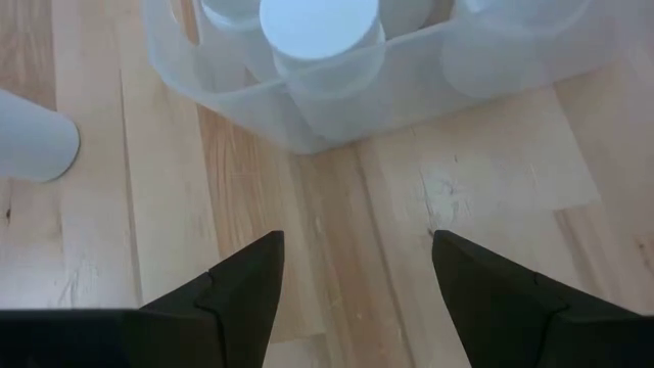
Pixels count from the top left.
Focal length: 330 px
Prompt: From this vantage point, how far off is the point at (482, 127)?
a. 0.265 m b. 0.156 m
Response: b. 0.156 m

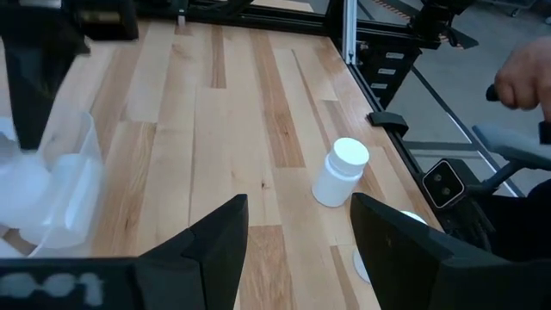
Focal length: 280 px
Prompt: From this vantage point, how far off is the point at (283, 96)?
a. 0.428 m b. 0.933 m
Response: a. 0.428 m

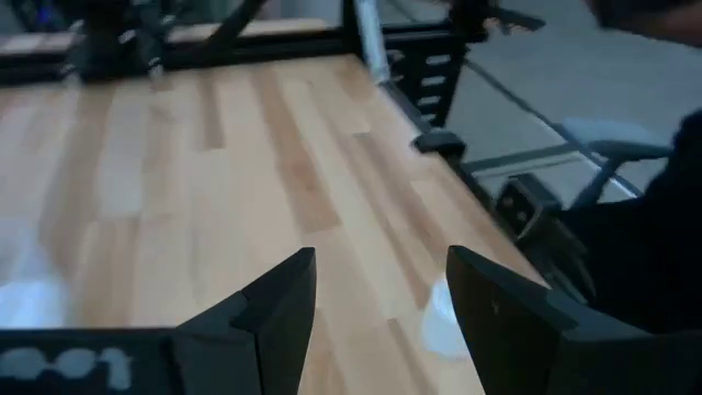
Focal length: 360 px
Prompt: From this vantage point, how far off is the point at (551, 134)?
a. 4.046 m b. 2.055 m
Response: b. 2.055 m

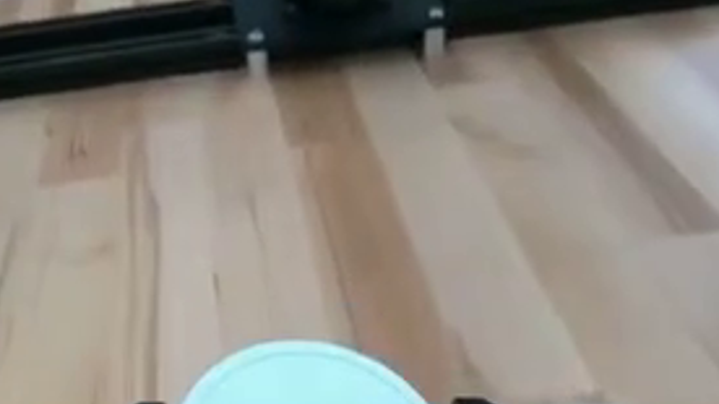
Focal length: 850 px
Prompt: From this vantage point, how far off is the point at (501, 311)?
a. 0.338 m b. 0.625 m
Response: a. 0.338 m

